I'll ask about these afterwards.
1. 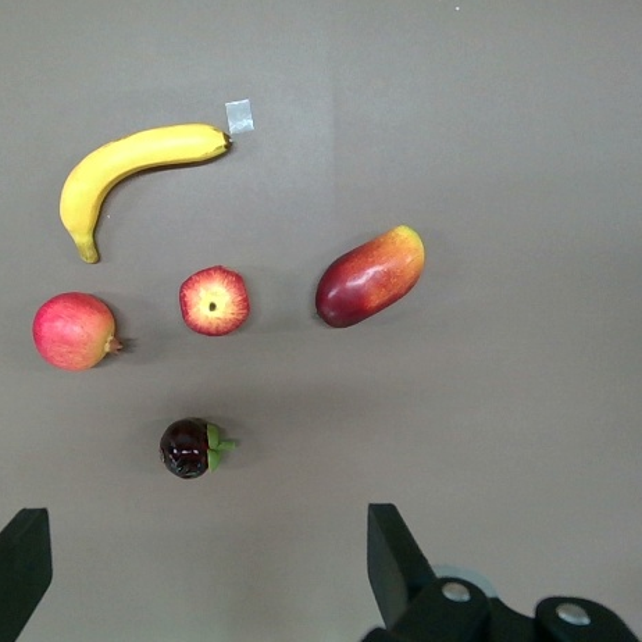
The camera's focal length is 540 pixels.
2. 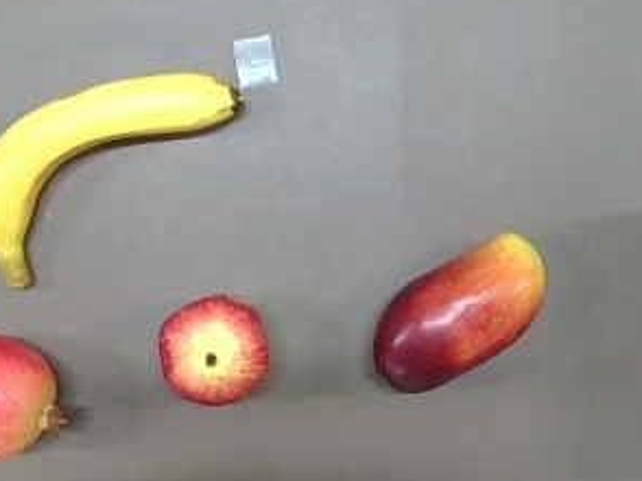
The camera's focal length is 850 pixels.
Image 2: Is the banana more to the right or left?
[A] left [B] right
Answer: A
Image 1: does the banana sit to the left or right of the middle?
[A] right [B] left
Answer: B
